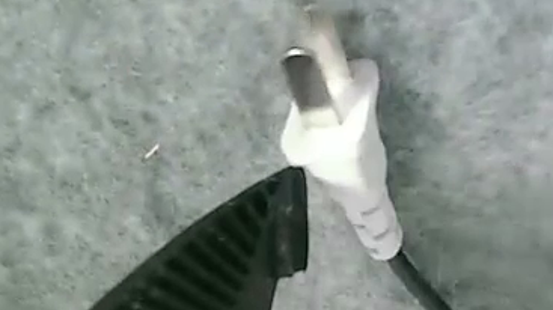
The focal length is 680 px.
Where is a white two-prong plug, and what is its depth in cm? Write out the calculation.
Pixel: (332, 133)
Edge pixels: (282, 145), (379, 131)
Apparent size = sqrt((379 - 282)^2 + (145 - 131)^2) = 98 px
Real size: about 1.7 cm
Depth = focal length * real size / apparent size = 680 * 1.7 / 98 = 11.8 cm
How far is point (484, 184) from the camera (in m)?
0.135
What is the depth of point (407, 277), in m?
0.148
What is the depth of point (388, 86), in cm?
13.0
